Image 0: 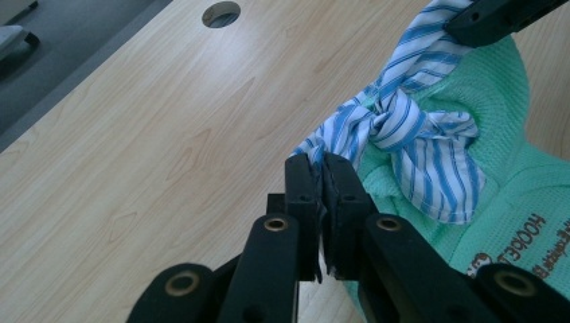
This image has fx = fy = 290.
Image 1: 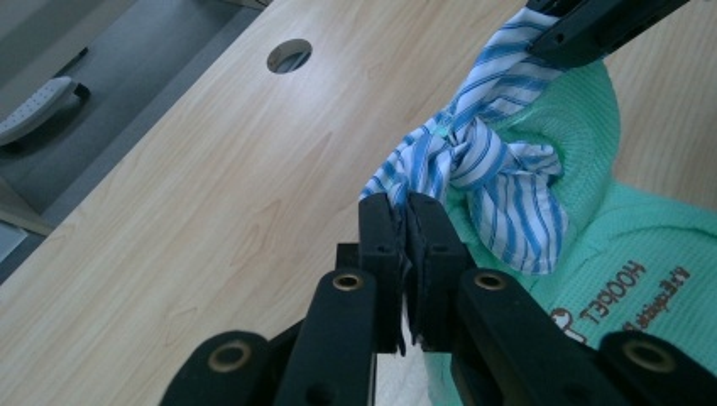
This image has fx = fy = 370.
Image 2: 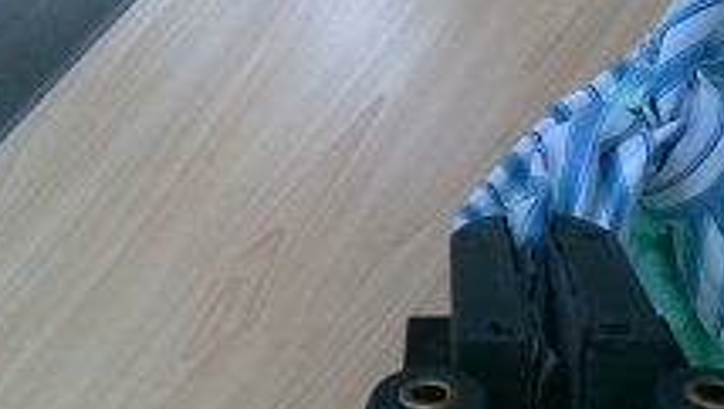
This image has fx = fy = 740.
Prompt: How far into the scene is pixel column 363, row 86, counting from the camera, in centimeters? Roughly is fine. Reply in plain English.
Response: Roughly 33 cm from the viewpoint.

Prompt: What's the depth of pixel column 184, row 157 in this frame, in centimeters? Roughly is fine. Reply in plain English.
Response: Approximately 35 cm.

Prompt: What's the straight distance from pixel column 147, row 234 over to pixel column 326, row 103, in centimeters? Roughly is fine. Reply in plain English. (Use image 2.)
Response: Just about 10 cm.

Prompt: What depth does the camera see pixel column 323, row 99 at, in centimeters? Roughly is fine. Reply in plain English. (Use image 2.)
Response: It's about 33 cm away.

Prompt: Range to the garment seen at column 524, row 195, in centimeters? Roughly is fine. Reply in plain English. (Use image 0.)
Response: That's 19 cm.

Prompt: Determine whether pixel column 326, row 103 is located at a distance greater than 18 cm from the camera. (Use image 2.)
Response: yep

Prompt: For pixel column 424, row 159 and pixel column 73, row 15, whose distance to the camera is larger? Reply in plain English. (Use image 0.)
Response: It would be pixel column 73, row 15.

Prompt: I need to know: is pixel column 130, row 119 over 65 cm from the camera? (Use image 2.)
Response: nope

